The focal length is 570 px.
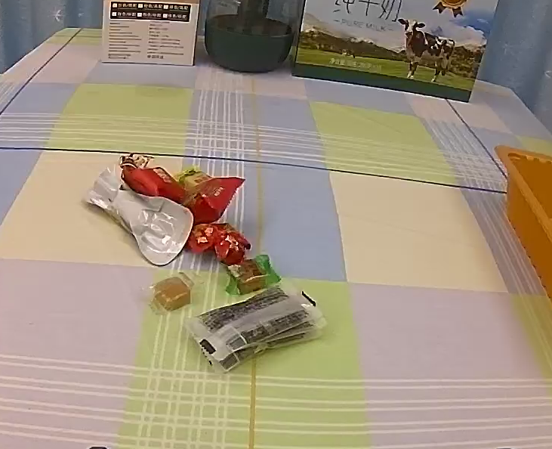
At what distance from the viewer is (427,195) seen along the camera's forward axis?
0.575 metres

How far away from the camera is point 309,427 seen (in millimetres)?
327

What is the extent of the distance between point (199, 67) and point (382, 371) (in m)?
0.554

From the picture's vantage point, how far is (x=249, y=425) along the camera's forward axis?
12.67 inches

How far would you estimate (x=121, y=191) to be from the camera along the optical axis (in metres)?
0.467

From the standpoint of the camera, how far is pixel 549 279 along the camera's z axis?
0.456 metres

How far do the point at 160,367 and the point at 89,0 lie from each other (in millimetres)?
1038

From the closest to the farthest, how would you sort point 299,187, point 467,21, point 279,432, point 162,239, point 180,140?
point 279,432 < point 162,239 < point 299,187 < point 180,140 < point 467,21

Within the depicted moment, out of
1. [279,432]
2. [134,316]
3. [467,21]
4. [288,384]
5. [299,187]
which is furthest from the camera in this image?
[467,21]

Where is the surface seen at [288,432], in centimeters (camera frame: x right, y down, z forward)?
(0.7, 12.3, 32.1)

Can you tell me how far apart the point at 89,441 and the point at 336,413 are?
0.153m

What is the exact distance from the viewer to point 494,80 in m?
0.999

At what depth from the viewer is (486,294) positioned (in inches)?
17.99

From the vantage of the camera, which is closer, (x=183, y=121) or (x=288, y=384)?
(x=288, y=384)

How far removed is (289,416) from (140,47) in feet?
1.978

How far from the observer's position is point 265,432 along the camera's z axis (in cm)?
31.9

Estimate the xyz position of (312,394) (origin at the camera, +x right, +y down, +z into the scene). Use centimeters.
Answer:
(2.3, 10.8, 34.8)

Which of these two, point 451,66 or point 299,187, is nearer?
point 299,187

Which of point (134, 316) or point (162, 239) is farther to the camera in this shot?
point (162, 239)

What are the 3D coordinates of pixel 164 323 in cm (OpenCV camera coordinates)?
(-7.8, 6.7, 38.3)

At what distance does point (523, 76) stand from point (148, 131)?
0.729 metres

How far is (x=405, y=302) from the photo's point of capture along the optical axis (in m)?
0.433

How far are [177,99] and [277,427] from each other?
470 mm
